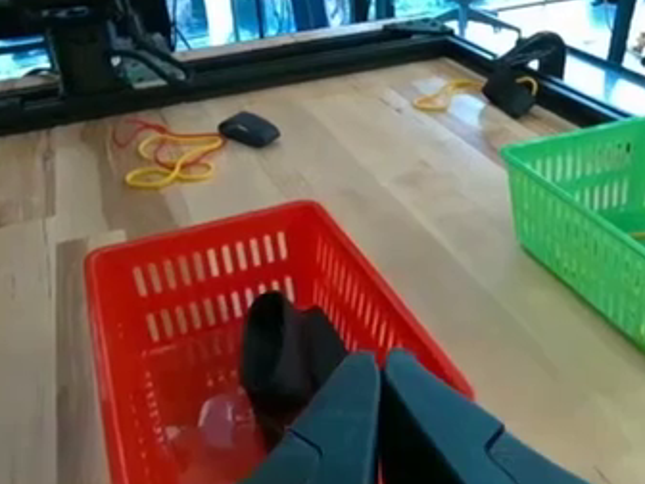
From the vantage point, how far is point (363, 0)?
275.6cm

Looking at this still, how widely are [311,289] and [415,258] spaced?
80mm

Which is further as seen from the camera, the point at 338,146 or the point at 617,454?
the point at 338,146

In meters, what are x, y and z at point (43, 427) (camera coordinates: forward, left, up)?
(0.271, 0.123, -0.082)

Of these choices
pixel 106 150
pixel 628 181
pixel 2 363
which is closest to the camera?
pixel 2 363

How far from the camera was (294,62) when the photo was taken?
65.0 centimetres

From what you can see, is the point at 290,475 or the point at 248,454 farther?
the point at 248,454

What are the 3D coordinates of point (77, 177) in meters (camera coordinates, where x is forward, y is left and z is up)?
(0.487, 0.190, 0.050)

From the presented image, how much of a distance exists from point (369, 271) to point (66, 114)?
433mm

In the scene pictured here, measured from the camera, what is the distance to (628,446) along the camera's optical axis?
0.244 meters

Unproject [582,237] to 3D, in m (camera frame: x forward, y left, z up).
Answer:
(0.299, -0.125, 0.002)

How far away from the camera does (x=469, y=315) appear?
318mm

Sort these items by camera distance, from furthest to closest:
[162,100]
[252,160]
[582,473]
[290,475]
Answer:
[162,100] > [252,160] > [582,473] > [290,475]

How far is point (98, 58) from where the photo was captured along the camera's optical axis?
58.0cm

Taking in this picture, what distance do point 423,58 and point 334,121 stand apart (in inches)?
7.59

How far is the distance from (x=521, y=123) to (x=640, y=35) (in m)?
3.505

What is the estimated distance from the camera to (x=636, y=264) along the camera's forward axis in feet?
0.878

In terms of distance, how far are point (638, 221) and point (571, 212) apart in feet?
0.343

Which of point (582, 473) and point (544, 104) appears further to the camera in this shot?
point (544, 104)

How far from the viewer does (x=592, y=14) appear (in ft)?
12.084

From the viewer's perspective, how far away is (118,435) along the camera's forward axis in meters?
0.192

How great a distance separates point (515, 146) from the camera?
34.9 cm

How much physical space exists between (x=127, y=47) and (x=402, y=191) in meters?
0.336
